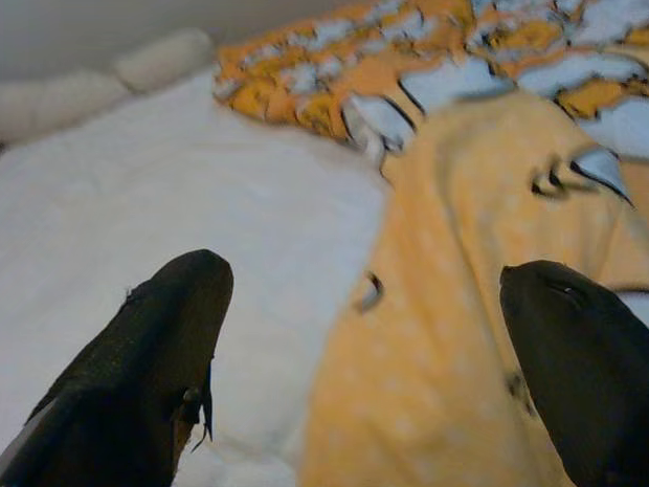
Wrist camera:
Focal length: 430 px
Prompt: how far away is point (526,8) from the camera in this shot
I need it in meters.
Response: 0.745

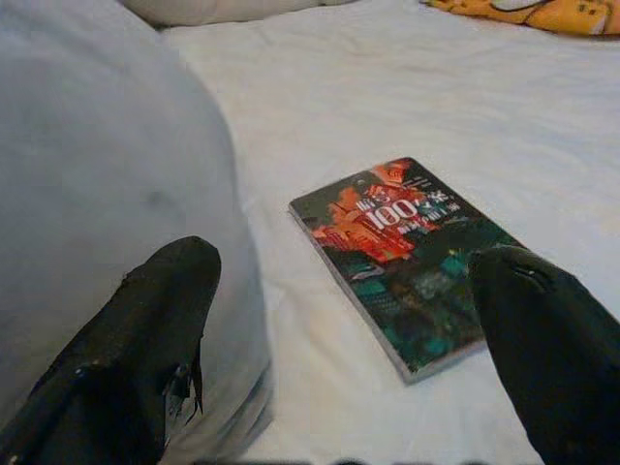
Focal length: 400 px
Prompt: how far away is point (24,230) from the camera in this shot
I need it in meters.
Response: 0.141

